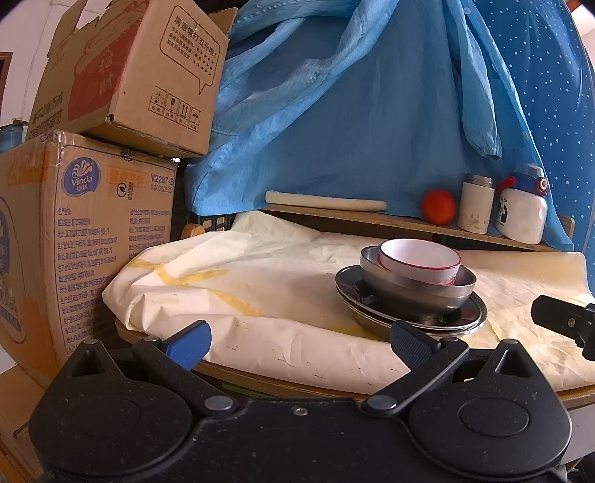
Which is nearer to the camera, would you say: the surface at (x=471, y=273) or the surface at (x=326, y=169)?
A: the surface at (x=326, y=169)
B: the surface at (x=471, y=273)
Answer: B: the surface at (x=471, y=273)
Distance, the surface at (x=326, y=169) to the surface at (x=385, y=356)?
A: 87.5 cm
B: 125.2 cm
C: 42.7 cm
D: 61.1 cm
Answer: C: 42.7 cm
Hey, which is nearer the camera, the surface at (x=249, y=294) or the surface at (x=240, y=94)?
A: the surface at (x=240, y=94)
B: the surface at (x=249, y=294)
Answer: B: the surface at (x=249, y=294)
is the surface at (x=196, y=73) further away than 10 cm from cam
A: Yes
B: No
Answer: A: Yes
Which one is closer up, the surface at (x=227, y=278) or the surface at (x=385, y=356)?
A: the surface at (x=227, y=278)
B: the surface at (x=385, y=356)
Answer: B: the surface at (x=385, y=356)
